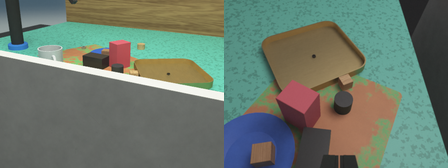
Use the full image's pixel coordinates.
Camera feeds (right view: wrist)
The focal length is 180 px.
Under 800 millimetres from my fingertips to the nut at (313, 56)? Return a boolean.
True
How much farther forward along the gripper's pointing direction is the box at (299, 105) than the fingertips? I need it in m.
About 0.18 metres, forward only.
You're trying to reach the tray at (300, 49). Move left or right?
The answer is left.
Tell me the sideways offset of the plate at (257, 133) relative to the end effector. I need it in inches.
Something like 7 inches to the left.
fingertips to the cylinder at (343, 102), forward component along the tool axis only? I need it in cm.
25 centimetres in the pointing direction.
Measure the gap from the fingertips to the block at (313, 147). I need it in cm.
roughly 20 centimetres
